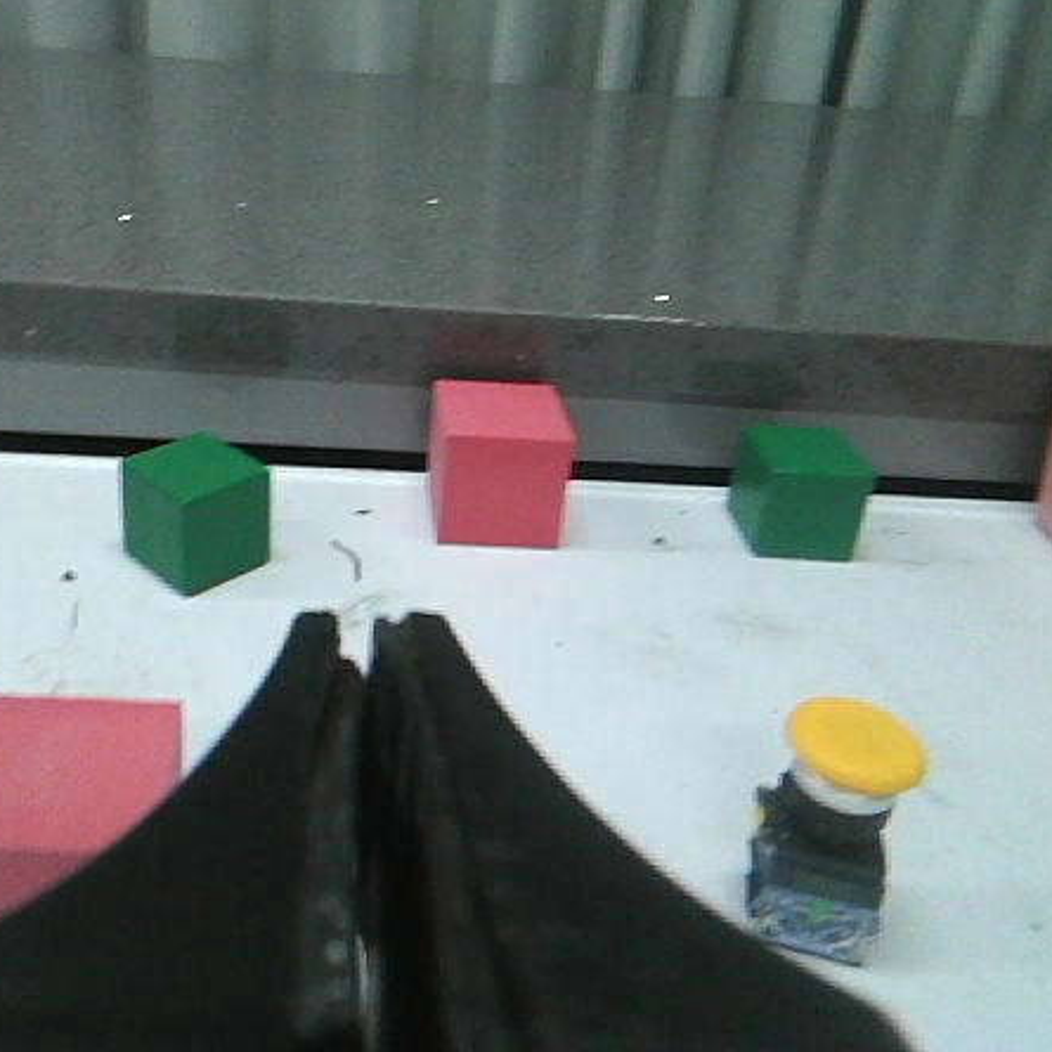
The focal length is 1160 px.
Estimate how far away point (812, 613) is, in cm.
52.2
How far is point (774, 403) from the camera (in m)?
0.598
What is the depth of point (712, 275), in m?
0.644
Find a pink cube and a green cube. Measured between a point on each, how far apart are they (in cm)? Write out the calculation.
Pink cube: pixel (504, 436), depth ≈ 52.6 cm
Green cube: pixel (195, 490), depth ≈ 48.5 cm
Difference in the image plane ≈ 13.6 cm
Depth difference = 52.6 - 48.5 = 4.1 cm
Distance = sqrt(difference in the image plane^2 + depth difference^2) = sqrt(13.6^2 + 4.1^2) = 14.2 cm
